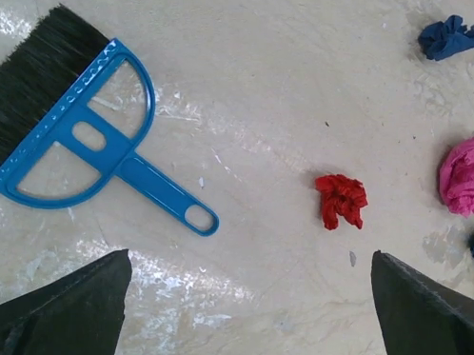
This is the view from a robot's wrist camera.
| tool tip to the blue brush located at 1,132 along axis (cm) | 9.1 |
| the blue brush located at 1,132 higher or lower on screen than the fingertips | higher |
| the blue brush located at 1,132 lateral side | left |
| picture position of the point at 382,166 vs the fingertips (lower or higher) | higher |
